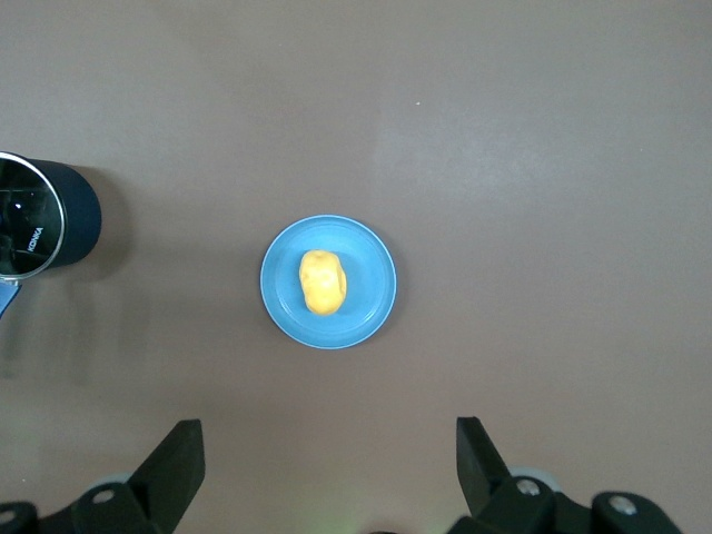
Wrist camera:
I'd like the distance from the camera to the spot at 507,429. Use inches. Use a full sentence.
The estimated depth of the spot at 507,429 from the camera is 26.1 inches.
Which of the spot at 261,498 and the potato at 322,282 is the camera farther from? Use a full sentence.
Out of the spot at 261,498 and the potato at 322,282, the one further from the camera is the spot at 261,498.
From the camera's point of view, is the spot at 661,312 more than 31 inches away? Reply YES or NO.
NO
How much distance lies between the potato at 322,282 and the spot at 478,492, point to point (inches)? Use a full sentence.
The vector from the potato at 322,282 to the spot at 478,492 has a length of 19.0 inches.
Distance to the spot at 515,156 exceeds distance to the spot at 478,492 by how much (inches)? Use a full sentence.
Along the depth axis, the spot at 515,156 lies beyond the spot at 478,492 by 18.9 inches.
